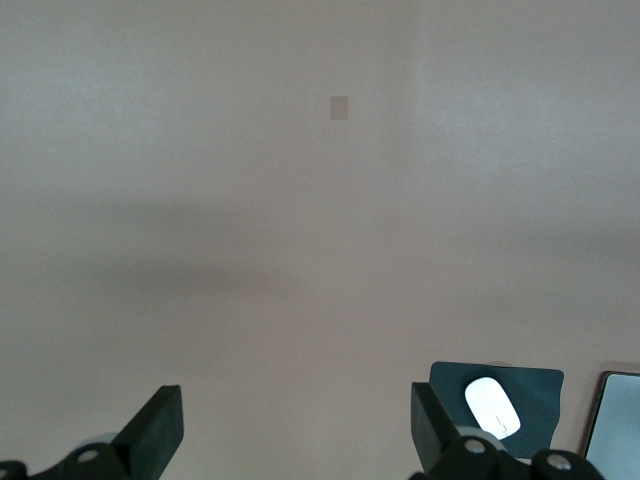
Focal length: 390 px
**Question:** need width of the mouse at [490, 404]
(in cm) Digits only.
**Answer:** 5.7

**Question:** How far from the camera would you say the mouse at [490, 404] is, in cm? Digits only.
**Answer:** 57.7

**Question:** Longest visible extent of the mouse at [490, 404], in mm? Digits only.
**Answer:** 98

